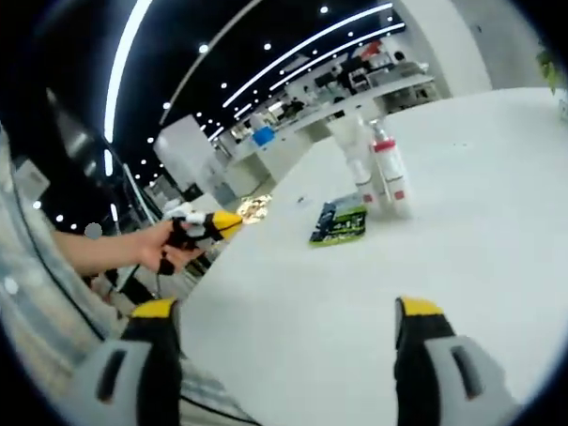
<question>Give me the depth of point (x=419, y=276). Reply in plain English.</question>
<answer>Maybe 20.6 cm.</answer>
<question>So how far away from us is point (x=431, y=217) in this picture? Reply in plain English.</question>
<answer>Roughly 26.2 cm.</answer>
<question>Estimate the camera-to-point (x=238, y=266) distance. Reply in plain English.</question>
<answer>60.8 cm, roughly.</answer>
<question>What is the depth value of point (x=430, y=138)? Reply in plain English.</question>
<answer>Maybe 44.2 cm.</answer>
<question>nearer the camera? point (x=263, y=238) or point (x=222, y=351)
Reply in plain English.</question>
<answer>It looks like point (x=222, y=351) is nearer.</answer>
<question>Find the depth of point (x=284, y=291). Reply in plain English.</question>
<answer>It's about 37.1 cm away.</answer>
